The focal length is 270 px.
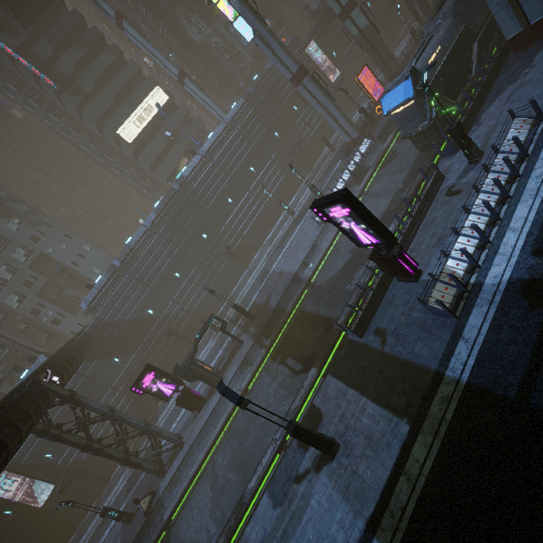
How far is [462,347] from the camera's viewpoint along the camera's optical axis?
31.9 feet

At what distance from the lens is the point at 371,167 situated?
84.7ft

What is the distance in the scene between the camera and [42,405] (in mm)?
16578

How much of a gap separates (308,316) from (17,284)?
4382 centimetres

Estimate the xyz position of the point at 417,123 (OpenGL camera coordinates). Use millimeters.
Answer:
(9914, 10029, -18391)

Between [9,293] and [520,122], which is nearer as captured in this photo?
[520,122]

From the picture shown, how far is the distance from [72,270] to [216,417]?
3960 centimetres

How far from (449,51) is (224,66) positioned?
42.2 m

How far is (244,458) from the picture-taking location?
17156mm

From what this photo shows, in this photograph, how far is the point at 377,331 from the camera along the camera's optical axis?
43.3ft

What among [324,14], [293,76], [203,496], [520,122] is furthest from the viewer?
[324,14]

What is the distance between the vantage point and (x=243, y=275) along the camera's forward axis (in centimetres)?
3741

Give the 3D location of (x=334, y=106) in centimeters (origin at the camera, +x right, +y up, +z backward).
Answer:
(654, 1707, -2808)

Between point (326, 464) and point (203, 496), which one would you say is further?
point (203, 496)

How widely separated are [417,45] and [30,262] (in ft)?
201

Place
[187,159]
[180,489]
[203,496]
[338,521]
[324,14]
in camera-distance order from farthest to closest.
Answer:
[187,159] → [324,14] → [180,489] → [203,496] → [338,521]

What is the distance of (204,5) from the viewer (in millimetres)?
46594

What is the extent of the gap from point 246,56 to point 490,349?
60440 mm

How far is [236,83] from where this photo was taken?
49750 mm

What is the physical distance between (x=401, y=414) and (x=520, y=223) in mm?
8779

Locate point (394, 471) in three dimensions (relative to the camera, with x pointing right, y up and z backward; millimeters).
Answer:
(4142, -6750, -9172)

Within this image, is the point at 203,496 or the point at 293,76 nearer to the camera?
the point at 203,496

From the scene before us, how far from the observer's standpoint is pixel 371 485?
9469mm
